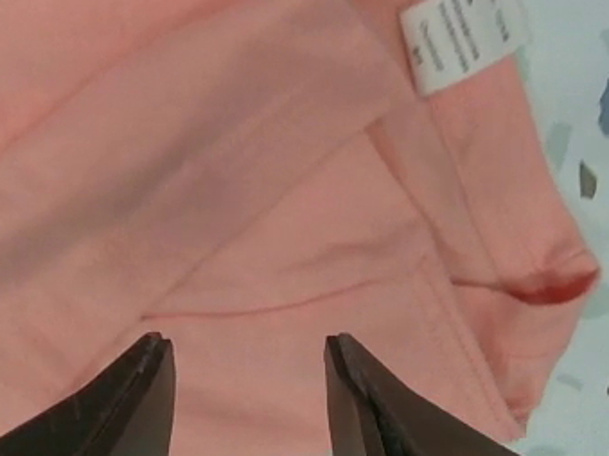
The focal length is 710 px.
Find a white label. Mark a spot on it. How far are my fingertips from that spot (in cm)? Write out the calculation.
Where the fingertips would meet: at (246, 347), depth: about 14.9 cm
White label: at (464, 33), depth: about 20.8 cm
Ahead = object depth - fingertip depth = 20.8 - 14.9 = 5.9 cm
Right of the fingertips: about 6.4 cm
Down from the fingertips: about -8.6 cm
Straight-line distance = sqrt(ahead^2 + right^2 + down^2) = sqrt(5.9^2 + 6.4^2 + (-8.6)^2) = 12.2 cm
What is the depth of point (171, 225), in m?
0.228
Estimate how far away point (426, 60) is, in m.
0.211
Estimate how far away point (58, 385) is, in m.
0.247
